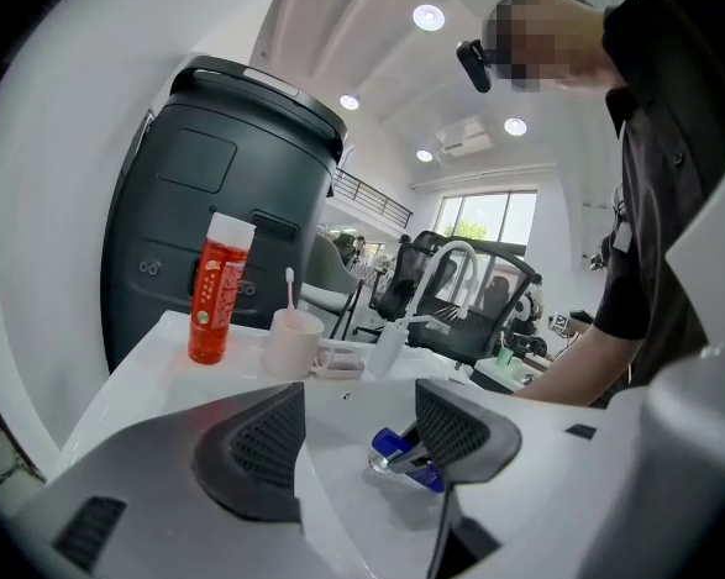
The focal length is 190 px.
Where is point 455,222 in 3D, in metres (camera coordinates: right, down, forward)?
(3.018, -2.188, 5.551)

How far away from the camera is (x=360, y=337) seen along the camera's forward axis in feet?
6.189

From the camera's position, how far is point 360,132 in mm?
4570

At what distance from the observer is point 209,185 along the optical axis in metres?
0.295

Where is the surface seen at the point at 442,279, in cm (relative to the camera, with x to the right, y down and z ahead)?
(41.0, -5.1, 91.0)

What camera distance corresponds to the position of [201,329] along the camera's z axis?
0.646 ft

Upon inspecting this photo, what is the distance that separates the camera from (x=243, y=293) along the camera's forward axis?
0.401 m

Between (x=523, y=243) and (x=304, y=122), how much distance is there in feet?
17.369

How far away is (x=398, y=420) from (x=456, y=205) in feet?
22.212

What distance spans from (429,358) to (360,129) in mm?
6323

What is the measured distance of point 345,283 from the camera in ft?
3.375

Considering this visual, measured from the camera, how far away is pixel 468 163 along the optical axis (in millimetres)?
4423

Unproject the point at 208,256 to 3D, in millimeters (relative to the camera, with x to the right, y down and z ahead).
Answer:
(-183, -40, 183)

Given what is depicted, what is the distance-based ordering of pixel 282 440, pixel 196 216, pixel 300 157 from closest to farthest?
pixel 282 440
pixel 196 216
pixel 300 157

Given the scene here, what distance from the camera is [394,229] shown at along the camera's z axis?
21.546 feet

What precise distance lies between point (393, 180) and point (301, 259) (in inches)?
259.05

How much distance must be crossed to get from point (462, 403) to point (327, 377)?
28.3 cm

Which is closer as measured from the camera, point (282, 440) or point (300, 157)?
point (282, 440)

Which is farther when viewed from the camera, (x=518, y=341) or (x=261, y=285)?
(x=518, y=341)

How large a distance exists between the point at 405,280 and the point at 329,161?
1113mm

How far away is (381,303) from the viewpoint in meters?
1.556

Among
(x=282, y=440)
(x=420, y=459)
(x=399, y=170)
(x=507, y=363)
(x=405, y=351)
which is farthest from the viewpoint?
(x=399, y=170)

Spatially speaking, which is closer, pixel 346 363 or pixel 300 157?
pixel 346 363
